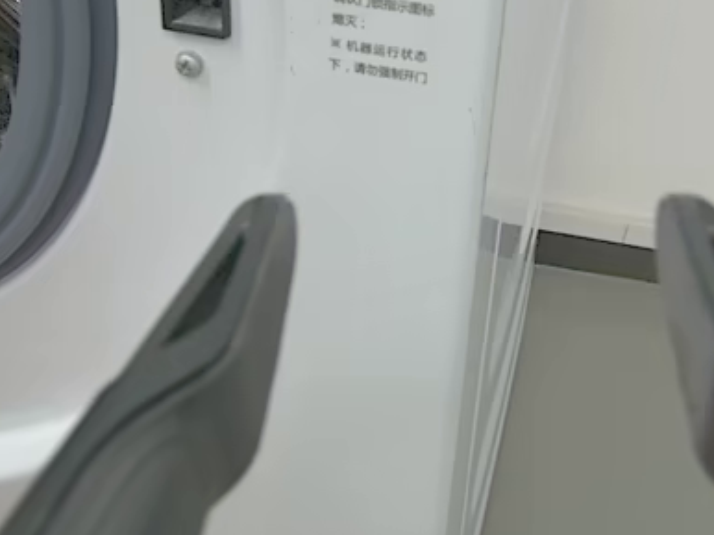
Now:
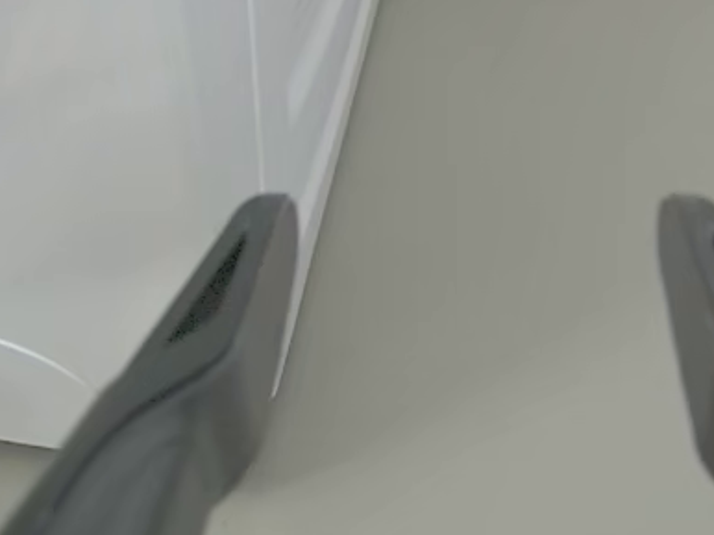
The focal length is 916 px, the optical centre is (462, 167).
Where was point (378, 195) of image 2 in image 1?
out of view
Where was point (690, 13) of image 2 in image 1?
out of view
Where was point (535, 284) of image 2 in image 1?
out of view
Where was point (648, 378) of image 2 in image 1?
out of view
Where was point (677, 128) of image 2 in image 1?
out of view
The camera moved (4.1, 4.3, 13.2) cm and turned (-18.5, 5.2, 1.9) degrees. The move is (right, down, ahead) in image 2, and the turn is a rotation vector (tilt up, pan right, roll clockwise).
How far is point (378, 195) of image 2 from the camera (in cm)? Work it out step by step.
Match in image 1: out of view, so can't triangulate
Depth by eye ≈ 61.4 cm
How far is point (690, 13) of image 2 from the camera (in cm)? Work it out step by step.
Match in image 1: out of view, so can't triangulate
Depth by eye ≈ 77.9 cm
